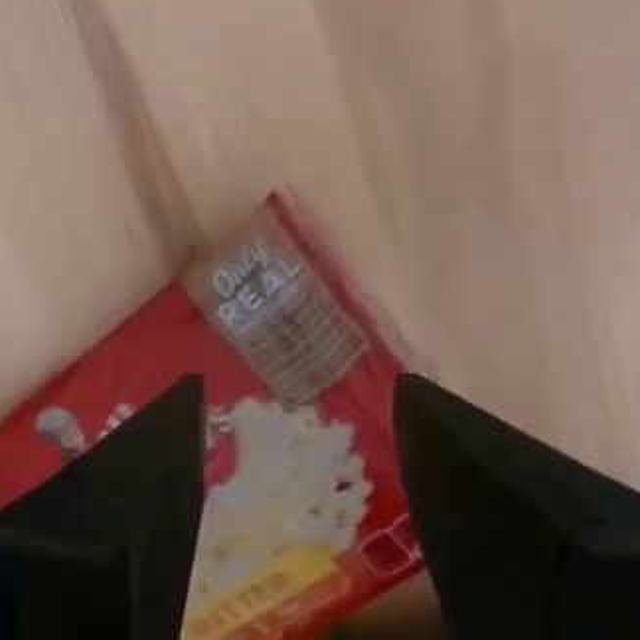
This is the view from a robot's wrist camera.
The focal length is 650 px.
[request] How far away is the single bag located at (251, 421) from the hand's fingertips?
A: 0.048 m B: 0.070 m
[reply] A
